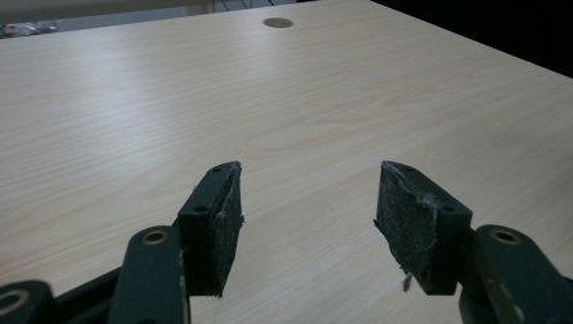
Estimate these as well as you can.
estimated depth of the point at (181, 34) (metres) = 0.424
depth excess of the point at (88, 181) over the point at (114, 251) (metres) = 0.038
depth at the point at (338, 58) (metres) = 0.399
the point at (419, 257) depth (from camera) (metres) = 0.078
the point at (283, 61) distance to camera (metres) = 0.380
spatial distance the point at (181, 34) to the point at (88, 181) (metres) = 0.292
